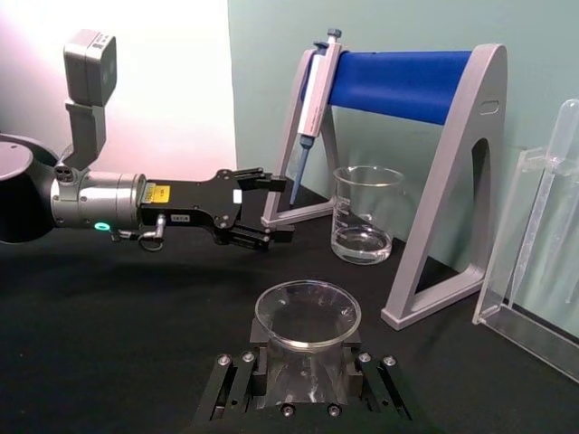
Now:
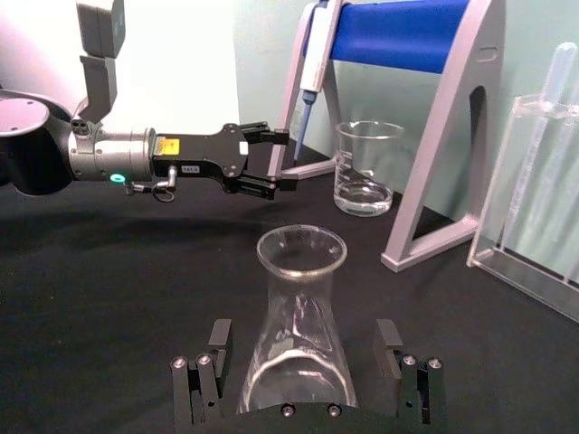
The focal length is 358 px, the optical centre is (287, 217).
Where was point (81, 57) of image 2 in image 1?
[67, 105]
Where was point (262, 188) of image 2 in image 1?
[256, 240]
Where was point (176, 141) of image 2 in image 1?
[167, 188]
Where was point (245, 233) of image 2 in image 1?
[237, 282]
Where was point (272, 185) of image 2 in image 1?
[266, 237]
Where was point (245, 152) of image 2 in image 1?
[239, 200]
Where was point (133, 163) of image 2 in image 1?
[119, 211]
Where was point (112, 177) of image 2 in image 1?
[96, 225]
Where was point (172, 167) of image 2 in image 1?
[161, 216]
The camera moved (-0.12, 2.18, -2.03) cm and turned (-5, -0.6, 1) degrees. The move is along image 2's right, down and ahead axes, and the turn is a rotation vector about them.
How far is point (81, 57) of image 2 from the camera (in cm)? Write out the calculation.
In image 1: (67, 105)
Lens distortion: small
Without the rotation = (67, 105) rotated by (5, 0.6, -1) degrees = (63, 74)
Parallax in x = 63 - 81 = -18 px
Pixels from centre = 63 - 287 = -224 px
Depth = (focal length * move right - pixels from centre * move ahead) / parallax = (358 * (-0.12) - (-224) * (-2.03)) / (-18) = (-42.96 - 454.72) / (-18) = -497.68 / (-18) = 27.6 cm
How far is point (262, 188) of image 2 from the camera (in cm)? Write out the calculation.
In image 1: (256, 240)
Lens distortion: small
Without the rotation = (256, 240) rotated by (5, 0.6, -1) degrees = (260, 209)
Parallax in y = 209 - 188 = 21 px
Pixels from centre = 209 - 217 = -8 px
Depth = (focal length * move down - pixels from centre * move ahead) / parallax = (358 * 2.18 - (-8) * (-2.03)) / 21 = (780.44 - 16.24) / 21 = 764.2 / 21 = 36.4 cm
